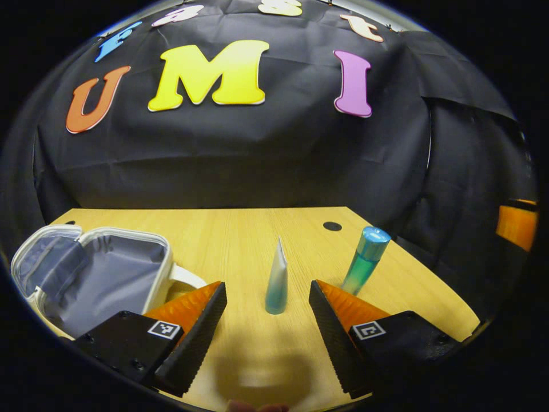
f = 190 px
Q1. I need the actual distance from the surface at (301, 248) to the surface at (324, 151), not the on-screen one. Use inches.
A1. approximately 13.0 in

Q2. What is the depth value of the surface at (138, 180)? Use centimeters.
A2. approximately 43.5 cm

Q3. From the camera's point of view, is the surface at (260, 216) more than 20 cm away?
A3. yep

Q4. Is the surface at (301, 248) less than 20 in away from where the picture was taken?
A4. yep

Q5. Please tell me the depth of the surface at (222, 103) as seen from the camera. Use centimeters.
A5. approximately 40.2 cm

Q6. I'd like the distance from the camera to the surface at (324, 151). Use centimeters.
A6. approximately 50.8 cm

